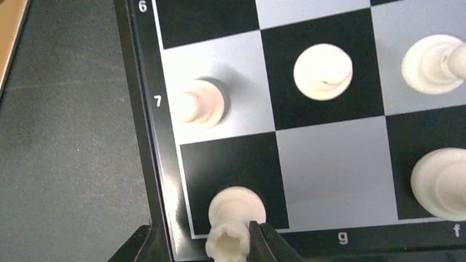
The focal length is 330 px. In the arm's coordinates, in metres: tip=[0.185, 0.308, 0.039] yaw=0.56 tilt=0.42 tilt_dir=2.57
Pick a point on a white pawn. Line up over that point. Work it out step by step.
White pawn: pixel (433, 68)
Going straight down, the gripper lands at: (204, 241)
Error right in the picture ≈ 0.060 m
Error up in the picture ≈ 0.049 m
Picture right, in the arm's axes = (cos(yaw), sin(yaw)) = (cos(0.56), sin(0.56)) = (0.847, 0.531)
Picture up, in the arm's axes = (-sin(yaw), cos(yaw)) = (-0.531, 0.847)
Move = error right × picture right + error up × picture up = 0.060 × (0.847, 0.531) + 0.049 × (-0.531, 0.847) = (0.025, 0.073) m
Target = tip + move = (0.185, 0.308) + (0.025, 0.073) = (0.210, 0.381) m
Length of the move = √(0.025² + 0.073²) = 0.077 m
Already lined up (within 0.02 m)? 0.077 ≥ 0.02, so no
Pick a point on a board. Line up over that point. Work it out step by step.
Board: pixel (221, 4)
Going straight down, the gripper lands at: (204, 241)
Error right in the picture ≈ 0.003 m
Error up in the picture ≈ 0.071 m
Picture right, in the arm's axes = (cos(yaw), sin(yaw)) = (cos(0.56), sin(0.56)) = (0.847, 0.531)
Picture up, in the arm's axes = (-sin(yaw), cos(yaw)) = (-0.531, 0.847)
Move = error right × picture right + error up × picture up = 0.003 × (0.847, 0.531) + 0.071 × (-0.531, 0.847) = (-0.035, 0.062) m
Target = tip + move = (0.185, 0.308) + (-0.035, 0.062) = (0.150, 0.370) m
Length of the move = √((-0.035)² + 0.062²) = 0.071 m
Already lined up (within 0.02 m)? 0.071 ≥ 0.02, so no
